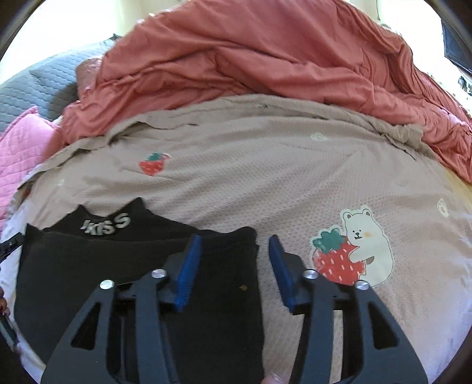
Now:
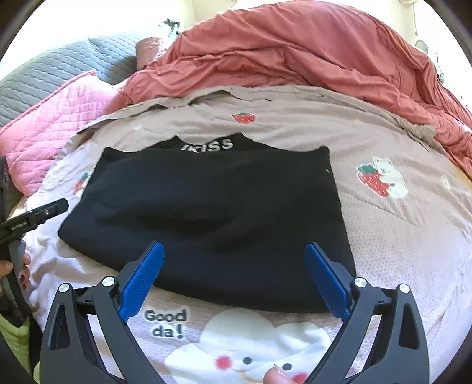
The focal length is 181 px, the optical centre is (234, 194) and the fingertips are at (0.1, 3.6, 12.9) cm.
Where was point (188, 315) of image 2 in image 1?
out of view
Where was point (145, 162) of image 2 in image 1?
[46, 253]
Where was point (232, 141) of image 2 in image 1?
[130, 214]
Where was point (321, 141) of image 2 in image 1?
[255, 193]
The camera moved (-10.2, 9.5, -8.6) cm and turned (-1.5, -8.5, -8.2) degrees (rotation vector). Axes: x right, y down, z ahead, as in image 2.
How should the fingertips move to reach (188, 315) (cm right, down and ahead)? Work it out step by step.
Same point in image 1: out of view, so can't triangulate
Depth ≈ 13.5 cm
Right of the camera ≈ -4.2 cm
Down from the camera ≈ 11.0 cm
From the fingertips = (right, down, depth) - fingertips = (-4.2, 11.0, 13.5) - (0.1, 3.6, 12.9) = (-4.3, 7.4, 0.6) cm
Between the fingers? no
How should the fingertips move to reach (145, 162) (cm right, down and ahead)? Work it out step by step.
Same point in image 1: (46, 253)
Lens distortion: too large to triangulate
Depth ≈ 27.1 cm
Right of the camera ≈ -14.7 cm
Down from the camera ≈ -5.3 cm
From the fingertips = (right, down, depth) - fingertips = (-14.7, -5.3, 27.1) - (0.1, 3.6, 12.9) = (-14.8, -8.9, 14.2) cm
Between the fingers? no
